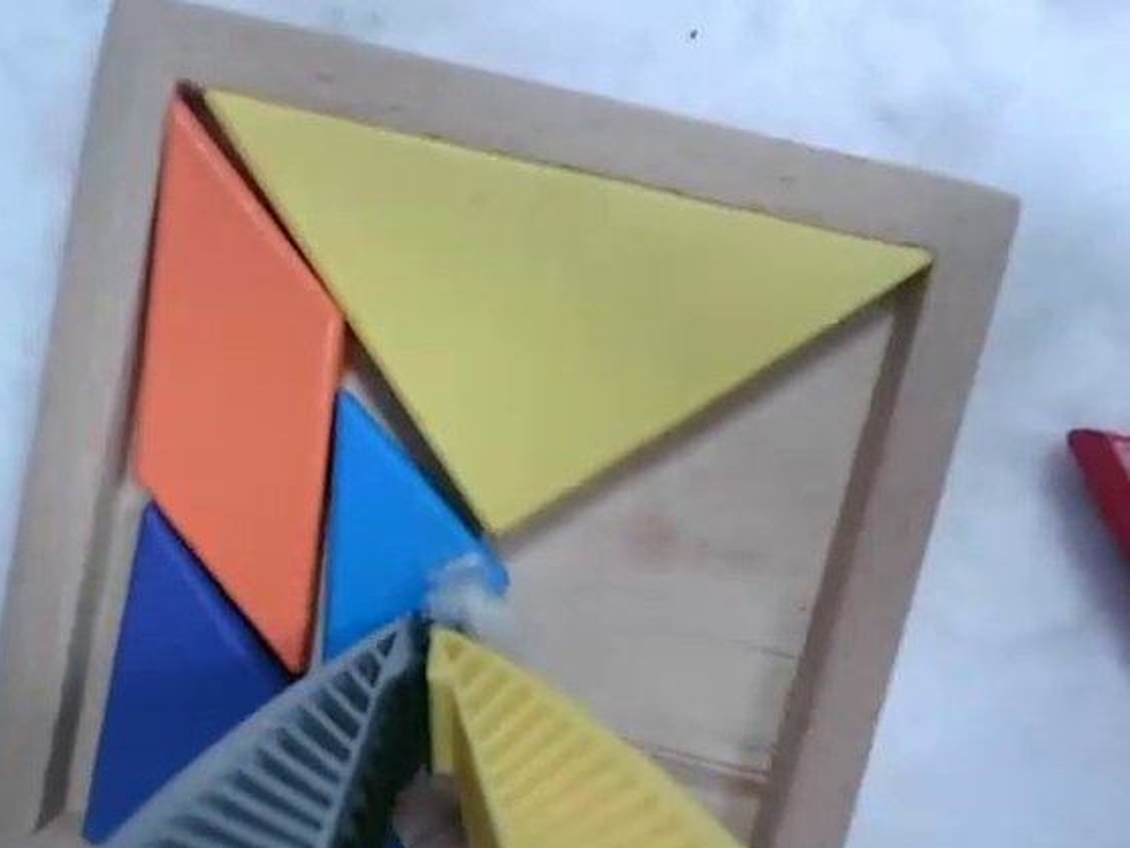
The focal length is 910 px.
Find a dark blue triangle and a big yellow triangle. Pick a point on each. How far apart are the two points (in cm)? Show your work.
Dark blue triangle: pixel (195, 668), depth ≈ 12.4 cm
Big yellow triangle: pixel (547, 312), depth ≈ 11.9 cm
Difference across the image ≈ 6.7 cm
Depth difference = 12.4 - 11.9 = 0.5 cm
Straight-line distance = √(difference across the image² + depth difference²) = √(6.7² + 0.5²) = 6.7 cm
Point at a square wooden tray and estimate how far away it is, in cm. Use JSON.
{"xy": [758, 537], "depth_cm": 12.9}
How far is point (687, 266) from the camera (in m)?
0.118
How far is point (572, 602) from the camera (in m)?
0.130
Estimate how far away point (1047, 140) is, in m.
0.126
